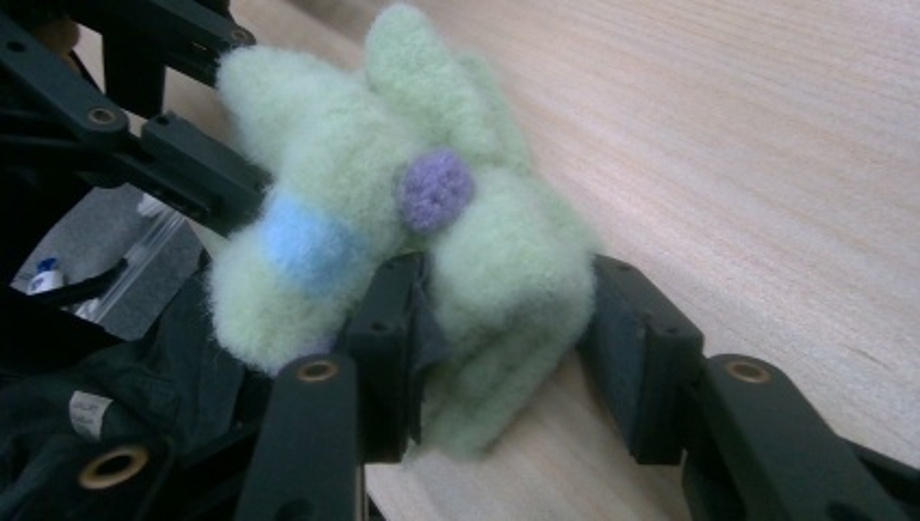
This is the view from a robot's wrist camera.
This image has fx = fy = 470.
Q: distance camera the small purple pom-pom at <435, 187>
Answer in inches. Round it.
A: About 3in
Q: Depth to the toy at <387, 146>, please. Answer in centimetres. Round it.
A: About 9cm
